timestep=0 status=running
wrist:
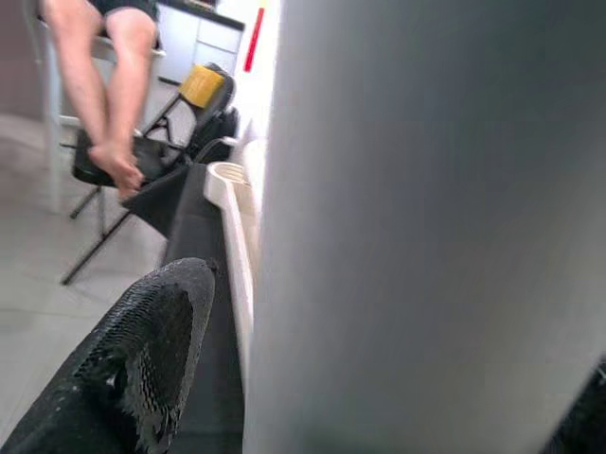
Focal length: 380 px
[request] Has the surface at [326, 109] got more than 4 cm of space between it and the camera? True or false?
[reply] True
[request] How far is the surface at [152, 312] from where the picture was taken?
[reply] 7.0 cm
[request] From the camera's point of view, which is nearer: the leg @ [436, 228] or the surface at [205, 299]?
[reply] The leg @ [436, 228]
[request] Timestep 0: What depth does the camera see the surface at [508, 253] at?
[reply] 5.2 cm
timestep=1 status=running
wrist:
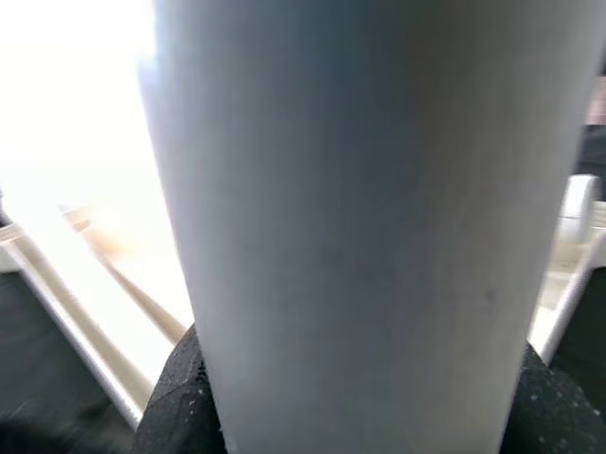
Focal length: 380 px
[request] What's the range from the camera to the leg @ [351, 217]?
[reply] 5.1 cm
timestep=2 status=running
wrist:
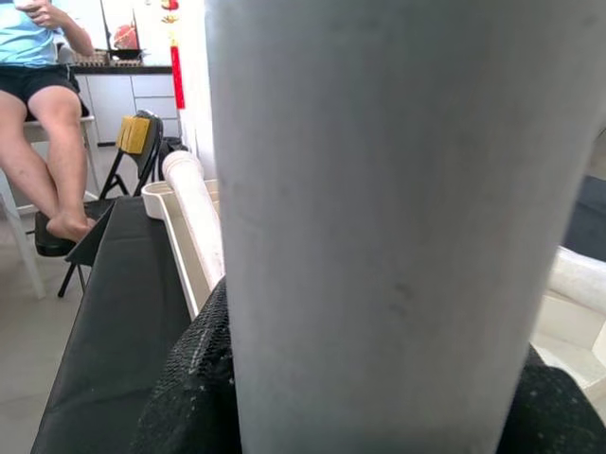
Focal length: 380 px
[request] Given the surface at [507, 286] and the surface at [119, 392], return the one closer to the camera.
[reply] The surface at [507, 286]
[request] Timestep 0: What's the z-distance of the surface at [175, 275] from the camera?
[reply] 8.4 cm
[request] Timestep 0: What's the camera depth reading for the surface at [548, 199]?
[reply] 5.1 cm
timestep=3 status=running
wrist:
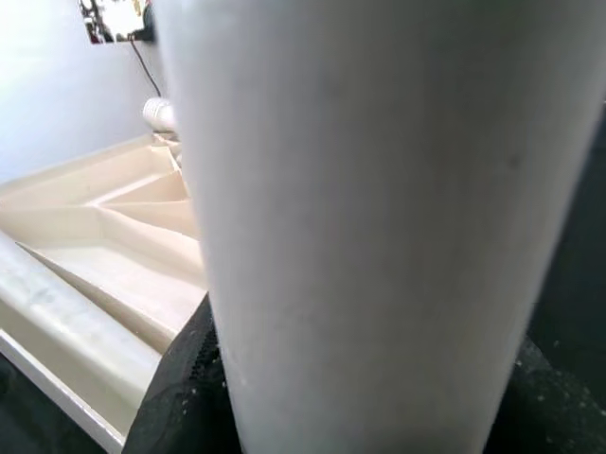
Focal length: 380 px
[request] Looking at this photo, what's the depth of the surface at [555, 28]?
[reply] 4.5 cm
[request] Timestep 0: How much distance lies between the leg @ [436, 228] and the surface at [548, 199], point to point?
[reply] 1.5 cm
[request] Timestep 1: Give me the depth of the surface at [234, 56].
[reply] 5.0 cm
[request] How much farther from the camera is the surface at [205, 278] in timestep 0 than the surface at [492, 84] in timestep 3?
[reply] 4.7 cm
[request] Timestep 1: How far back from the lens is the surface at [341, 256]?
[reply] 5.3 cm
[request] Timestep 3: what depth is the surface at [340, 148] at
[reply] 4.8 cm
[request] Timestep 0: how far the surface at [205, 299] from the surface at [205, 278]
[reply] 0.5 cm
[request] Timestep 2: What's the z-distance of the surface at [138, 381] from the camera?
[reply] 24.5 cm
